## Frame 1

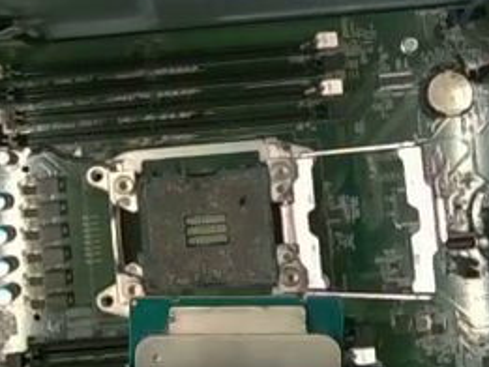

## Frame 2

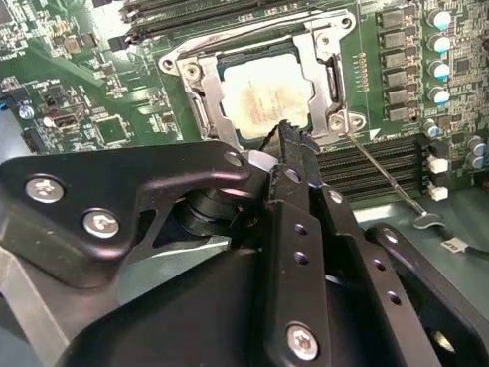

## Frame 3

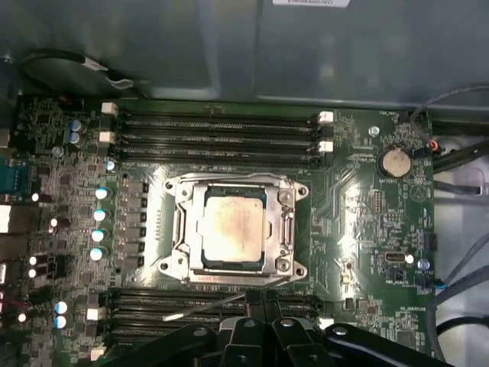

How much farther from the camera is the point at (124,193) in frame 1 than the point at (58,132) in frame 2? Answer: 98 mm
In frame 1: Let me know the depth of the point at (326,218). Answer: around 338 mm
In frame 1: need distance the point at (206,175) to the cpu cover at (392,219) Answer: around 85 mm
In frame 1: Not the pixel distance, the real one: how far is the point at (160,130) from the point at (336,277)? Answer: around 102 mm
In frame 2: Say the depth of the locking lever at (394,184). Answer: around 241 mm
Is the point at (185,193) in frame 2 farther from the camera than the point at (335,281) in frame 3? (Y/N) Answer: N
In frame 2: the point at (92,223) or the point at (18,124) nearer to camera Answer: the point at (92,223)
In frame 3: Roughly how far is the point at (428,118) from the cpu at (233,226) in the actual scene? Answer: around 164 mm
